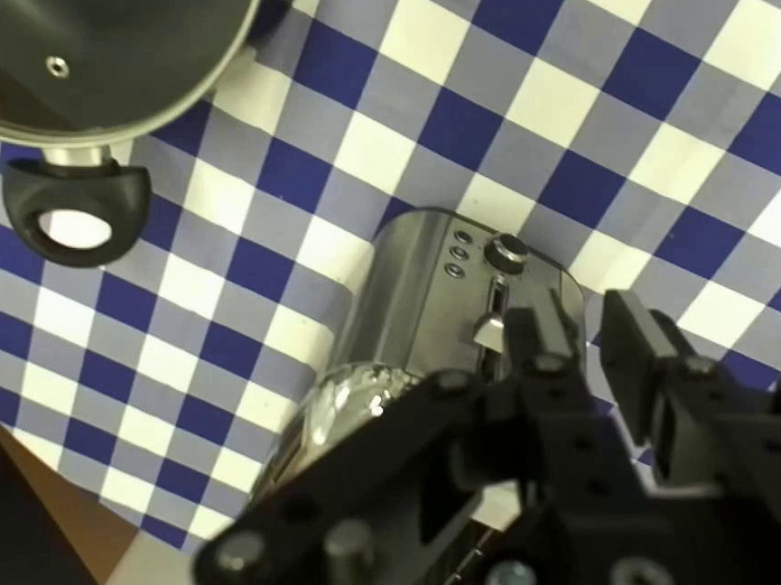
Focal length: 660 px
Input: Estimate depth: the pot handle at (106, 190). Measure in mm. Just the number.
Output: 344
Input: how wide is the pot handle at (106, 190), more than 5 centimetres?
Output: Yes
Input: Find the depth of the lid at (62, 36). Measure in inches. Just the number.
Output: 15.8
